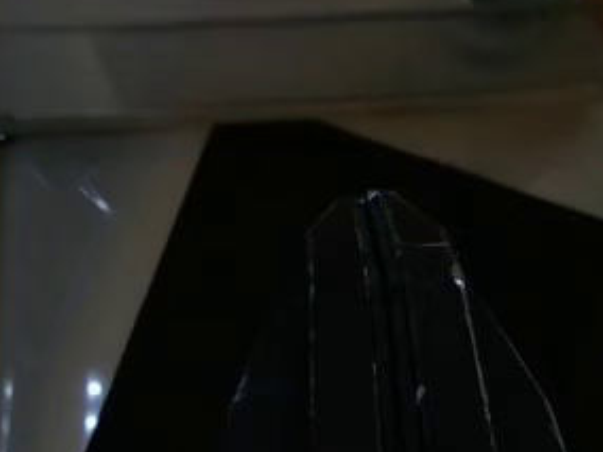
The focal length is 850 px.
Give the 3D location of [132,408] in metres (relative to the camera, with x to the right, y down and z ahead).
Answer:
(-0.125, 0.134, 0.649)

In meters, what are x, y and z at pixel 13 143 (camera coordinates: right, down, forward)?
(-0.233, -0.067, 0.685)

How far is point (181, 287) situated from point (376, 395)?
1.981 feet

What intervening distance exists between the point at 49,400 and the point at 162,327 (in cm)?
9.6

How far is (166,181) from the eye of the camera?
26.91 inches

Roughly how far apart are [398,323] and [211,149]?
2.032 ft

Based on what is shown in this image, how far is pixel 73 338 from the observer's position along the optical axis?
65.8 cm

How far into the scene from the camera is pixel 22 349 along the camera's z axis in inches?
25.77

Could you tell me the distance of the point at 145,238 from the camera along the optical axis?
674 mm

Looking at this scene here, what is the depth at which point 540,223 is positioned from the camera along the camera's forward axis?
0.679 metres

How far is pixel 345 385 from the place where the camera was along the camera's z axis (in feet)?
0.245

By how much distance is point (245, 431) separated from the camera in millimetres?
75

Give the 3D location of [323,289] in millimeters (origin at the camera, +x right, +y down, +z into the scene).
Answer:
(2, 6, 82)

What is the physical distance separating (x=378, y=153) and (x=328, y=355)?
0.620m

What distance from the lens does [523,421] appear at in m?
0.073

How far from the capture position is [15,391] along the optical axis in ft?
2.127
